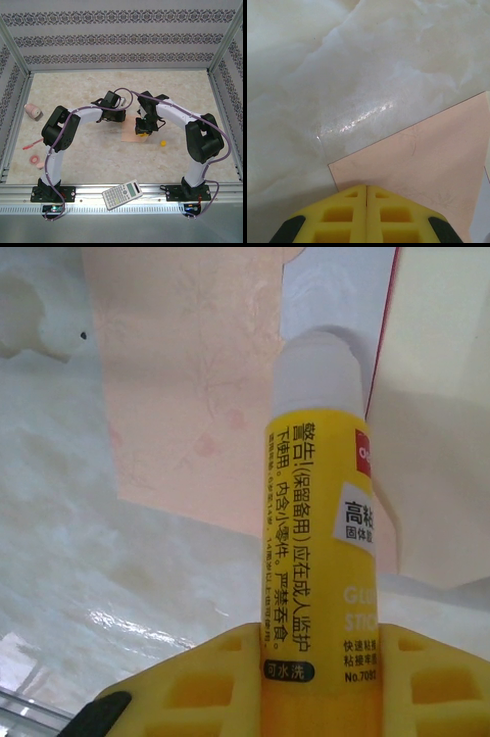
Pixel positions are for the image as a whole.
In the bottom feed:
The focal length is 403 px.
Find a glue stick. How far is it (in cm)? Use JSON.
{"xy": [316, 503], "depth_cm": 7.7}
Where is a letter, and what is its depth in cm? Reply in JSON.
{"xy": [332, 289], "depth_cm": 10.0}
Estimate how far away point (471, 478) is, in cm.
11.4
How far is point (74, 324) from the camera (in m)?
0.13
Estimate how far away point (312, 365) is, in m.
0.09
